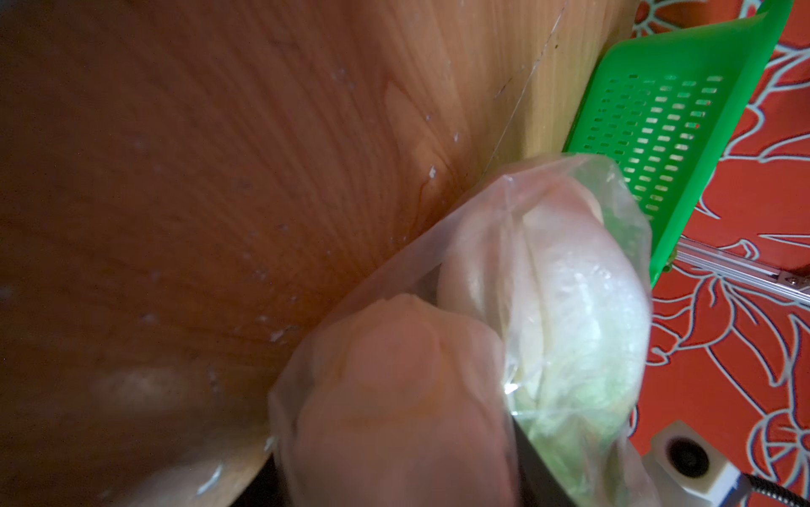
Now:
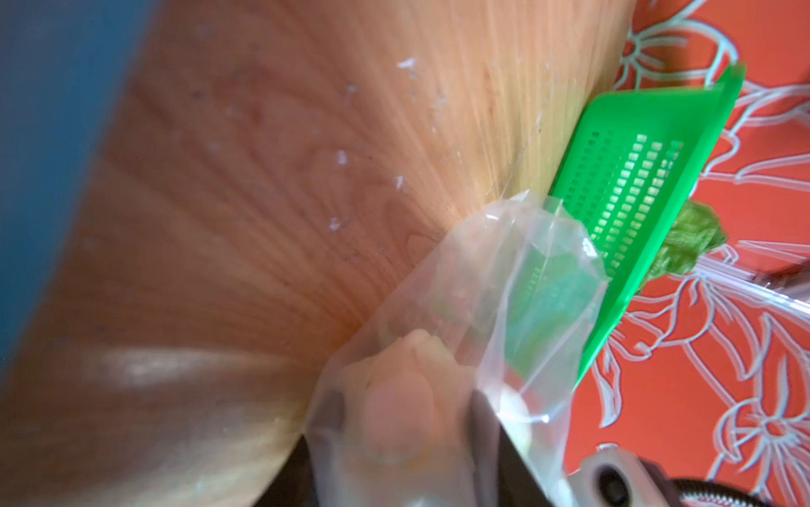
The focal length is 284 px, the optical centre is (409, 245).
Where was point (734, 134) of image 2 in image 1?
[757, 109]
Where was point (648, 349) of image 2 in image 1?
[664, 354]
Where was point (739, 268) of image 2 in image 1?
[759, 267]
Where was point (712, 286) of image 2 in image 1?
[730, 287]
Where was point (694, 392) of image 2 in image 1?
[718, 401]
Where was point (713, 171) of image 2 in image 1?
[733, 153]
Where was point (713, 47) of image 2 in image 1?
[737, 3]
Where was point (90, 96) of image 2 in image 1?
out of view
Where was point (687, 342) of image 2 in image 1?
[707, 347]
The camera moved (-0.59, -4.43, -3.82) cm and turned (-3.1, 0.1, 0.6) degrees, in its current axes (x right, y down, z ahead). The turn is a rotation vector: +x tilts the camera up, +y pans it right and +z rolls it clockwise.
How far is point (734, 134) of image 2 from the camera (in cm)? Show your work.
In image 1: (757, 109)
Lens distortion: small, but non-square pixels can throw off triangulation
Depth ≈ 38.2 cm
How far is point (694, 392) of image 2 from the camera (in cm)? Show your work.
In image 1: (718, 401)
Lens distortion: small, but non-square pixels can throw off triangulation
Depth ≈ 58.5 cm
